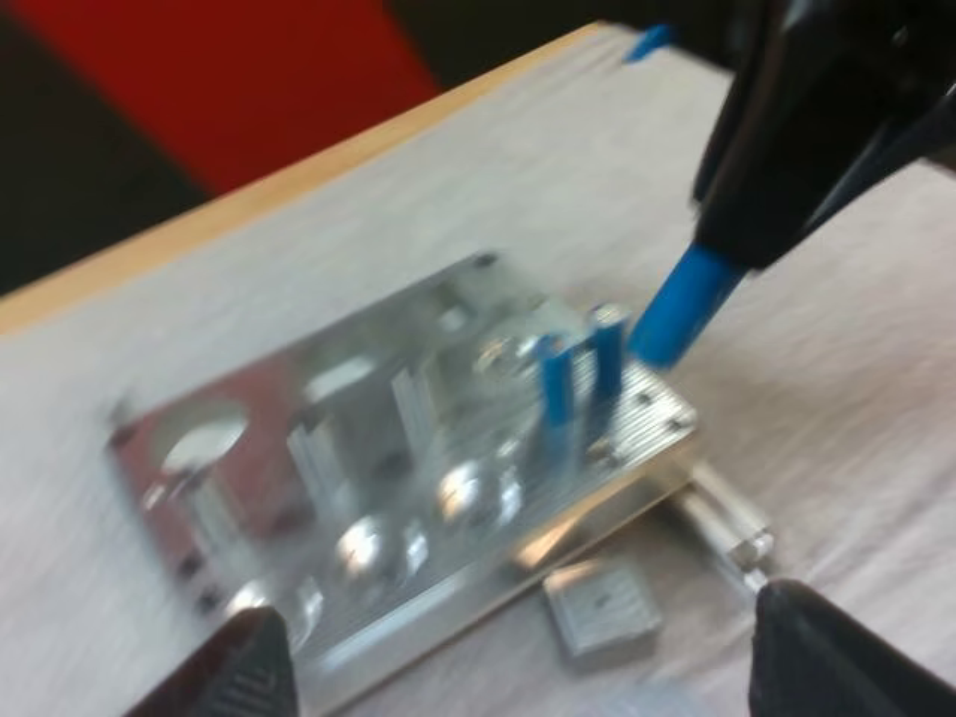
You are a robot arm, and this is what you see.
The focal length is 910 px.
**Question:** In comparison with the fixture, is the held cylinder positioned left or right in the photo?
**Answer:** Right.

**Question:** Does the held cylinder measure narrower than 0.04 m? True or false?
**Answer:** True.

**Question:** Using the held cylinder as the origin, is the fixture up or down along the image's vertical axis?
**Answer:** Down.

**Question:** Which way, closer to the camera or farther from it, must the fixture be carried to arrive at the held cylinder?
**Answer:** Closer.

